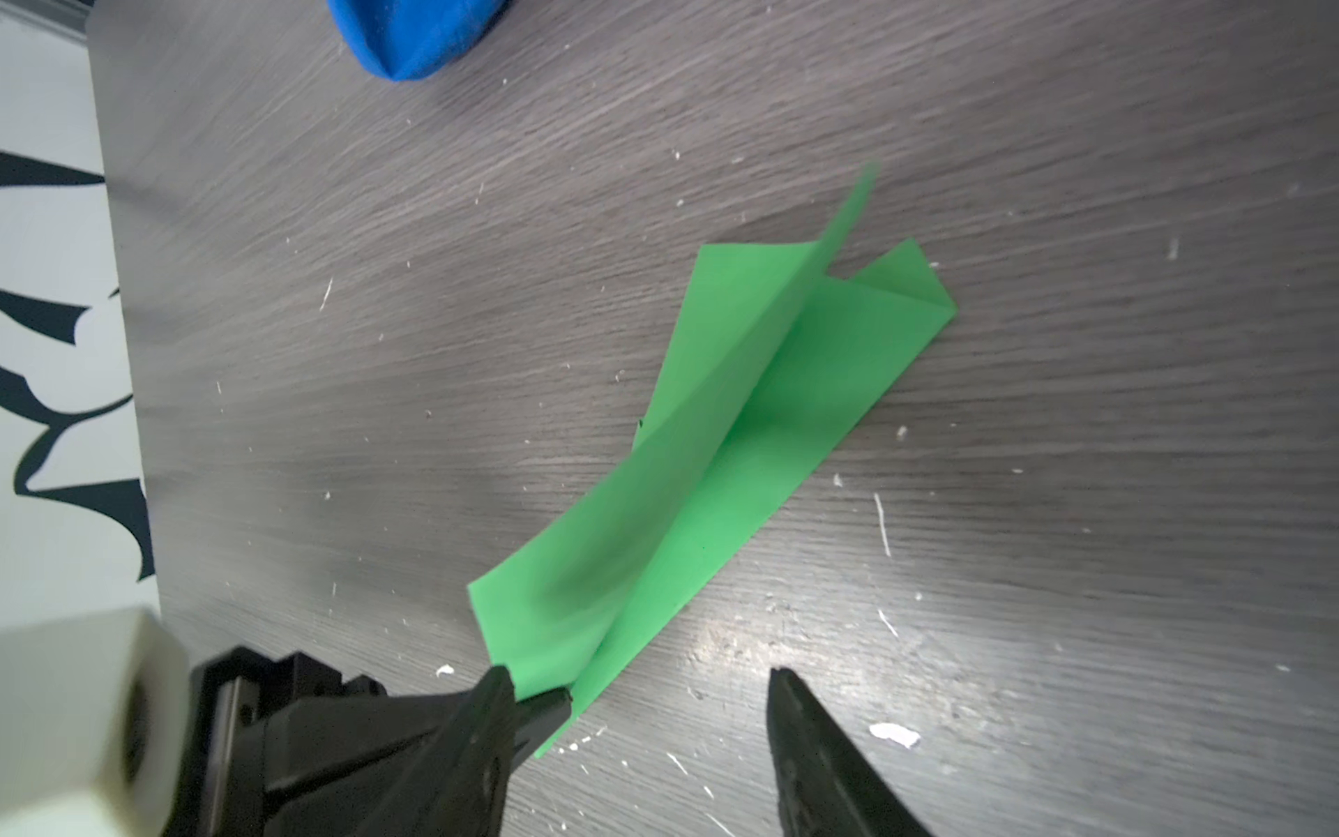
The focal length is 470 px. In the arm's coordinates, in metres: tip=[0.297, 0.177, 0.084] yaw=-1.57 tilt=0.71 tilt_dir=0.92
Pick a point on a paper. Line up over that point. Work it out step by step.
Paper: at (792, 347)
Going straight down, the gripper lands at: (758, 577)
Offset right in the image ~ 0.011 m
Offset up in the image ~ 0.068 m
Image right, in the arm's axes = (cos(yaw), sin(yaw)) = (cos(-1.57), sin(-1.57)) = (0.001, -1.000)
Image up, in the arm's axes = (-sin(yaw), cos(yaw)) = (1.000, 0.001)
Move = offset right * image right + offset up * image up = 0.011 * (0.001, -1.000) + 0.068 * (1.000, 0.001) = (0.068, -0.011) m
Goal = tip + move = (0.297, 0.177) + (0.068, -0.011) = (0.365, 0.166) m
Distance to move = sqrt(0.068**2 + (-0.011)**2) = 0.069 m
Lined up before the move (within 0.02 m)? 0.069 >= 0.02, so no
